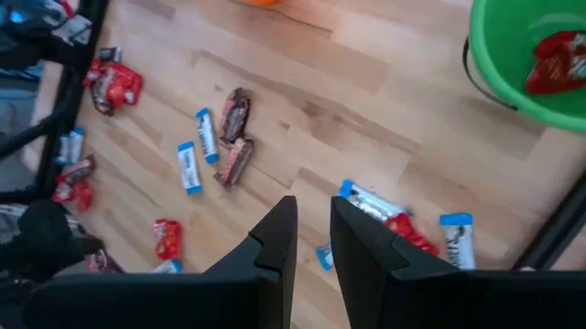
How far is the red pack at pixel (558, 73) displaced vertically from the end effector's aim, in the end effector frame? Roughly is fine.
up 36 mm
how far do the fingers have to go forward to get to the dark brown candy bar at pixel (226, 176)
Roughly is fine.
350 mm
Across and up/down, how far is the green basket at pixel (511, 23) from where the TCP is pointing? Roughly is fine.
right 207 mm, up 82 mm
How much do the fingers need to go left or right to get in line with the red pack at pixel (558, 73)? Roughly is fine.
right 251 mm
